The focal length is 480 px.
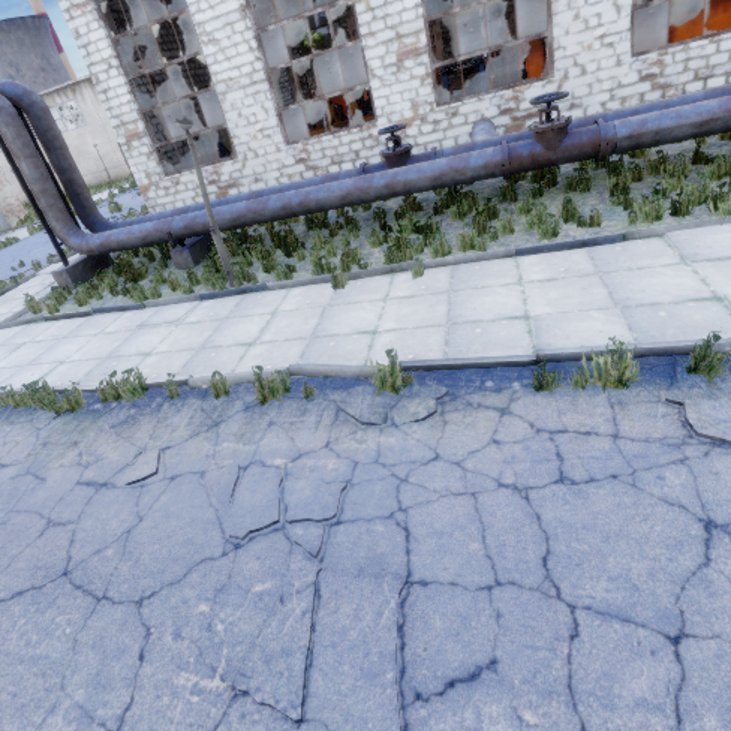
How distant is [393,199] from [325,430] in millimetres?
9034

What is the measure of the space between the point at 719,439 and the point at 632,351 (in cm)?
95

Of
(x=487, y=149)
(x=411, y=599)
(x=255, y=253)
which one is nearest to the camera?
(x=411, y=599)

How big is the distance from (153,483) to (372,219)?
8418 mm

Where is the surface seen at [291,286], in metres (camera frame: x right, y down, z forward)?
(-1.44, -1.53, 8.99)

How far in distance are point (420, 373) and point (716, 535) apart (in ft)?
9.82

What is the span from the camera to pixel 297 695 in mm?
3149

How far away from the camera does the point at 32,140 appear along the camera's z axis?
11.7m

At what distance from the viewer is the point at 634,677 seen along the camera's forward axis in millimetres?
2972

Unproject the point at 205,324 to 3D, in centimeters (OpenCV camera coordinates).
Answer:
(-292, -76, 845)

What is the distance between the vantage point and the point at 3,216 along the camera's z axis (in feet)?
90.4

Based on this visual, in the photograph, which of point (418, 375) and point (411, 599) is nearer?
point (411, 599)

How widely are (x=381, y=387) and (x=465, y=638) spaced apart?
2714 mm

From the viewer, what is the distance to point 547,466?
4.29 meters

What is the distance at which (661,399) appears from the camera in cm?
467

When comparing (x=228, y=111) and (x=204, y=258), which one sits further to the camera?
(x=228, y=111)

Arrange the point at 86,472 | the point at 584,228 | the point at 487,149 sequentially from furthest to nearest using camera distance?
the point at 487,149 > the point at 584,228 > the point at 86,472

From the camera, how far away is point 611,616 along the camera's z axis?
3249 mm

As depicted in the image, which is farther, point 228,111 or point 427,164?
point 228,111

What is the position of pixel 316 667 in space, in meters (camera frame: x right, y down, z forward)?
(-0.33, 1.94, 3.27)

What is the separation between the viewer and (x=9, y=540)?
486cm

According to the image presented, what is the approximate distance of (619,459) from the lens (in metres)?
4.21

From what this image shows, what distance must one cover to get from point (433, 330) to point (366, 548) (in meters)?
3.35
